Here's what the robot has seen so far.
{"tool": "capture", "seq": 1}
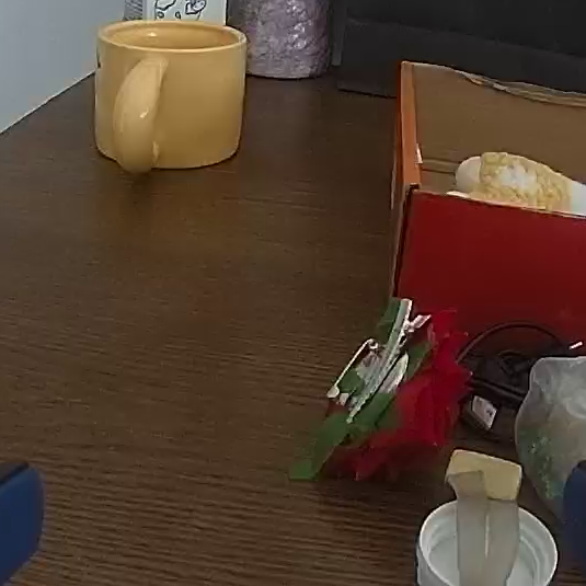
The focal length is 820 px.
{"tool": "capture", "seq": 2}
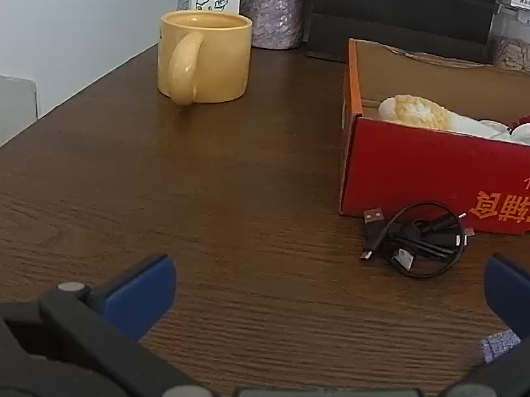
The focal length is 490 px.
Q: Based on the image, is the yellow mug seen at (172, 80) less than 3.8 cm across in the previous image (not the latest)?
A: no
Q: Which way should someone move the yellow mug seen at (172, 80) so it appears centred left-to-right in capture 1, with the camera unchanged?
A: right
